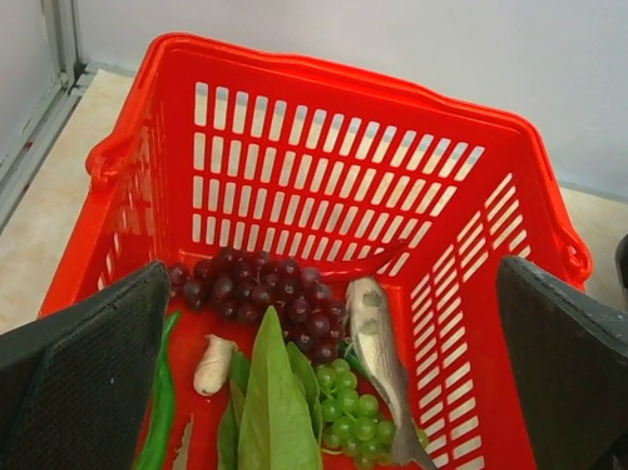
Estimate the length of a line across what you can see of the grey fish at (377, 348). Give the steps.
Actual size ≈ 17.5 cm
Edge pixels: (356, 279), (412, 460)
Size in the image = sqrt((412 - 356)^2 + (460 - 279)^2) = 189 px
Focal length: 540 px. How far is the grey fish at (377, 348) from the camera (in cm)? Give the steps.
Depth = focal length * actual size / size in the image = 540 * 17.5 / 189 = 50.0 cm
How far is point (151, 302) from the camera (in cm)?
13.0
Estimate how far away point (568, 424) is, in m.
0.102
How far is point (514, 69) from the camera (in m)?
0.705
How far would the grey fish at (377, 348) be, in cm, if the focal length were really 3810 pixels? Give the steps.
Depth = focal length * actual size / size in the image = 3810 * 17.5 / 189 = 352.8 cm
